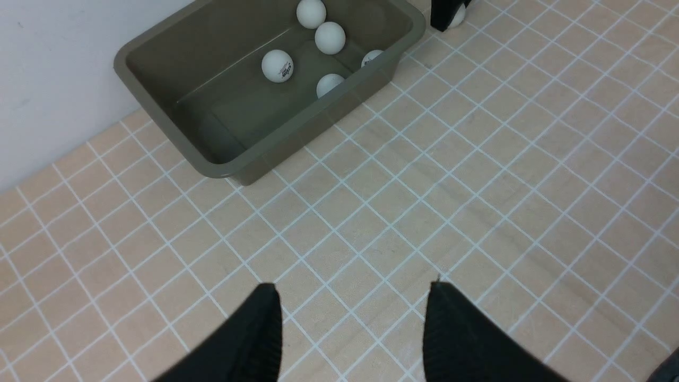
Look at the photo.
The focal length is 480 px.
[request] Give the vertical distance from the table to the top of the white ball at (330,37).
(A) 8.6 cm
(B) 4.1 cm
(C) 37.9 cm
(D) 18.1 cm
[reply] B
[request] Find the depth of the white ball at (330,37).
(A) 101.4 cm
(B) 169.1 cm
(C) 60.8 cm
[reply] C
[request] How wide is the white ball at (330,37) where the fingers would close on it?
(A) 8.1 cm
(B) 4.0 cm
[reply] B
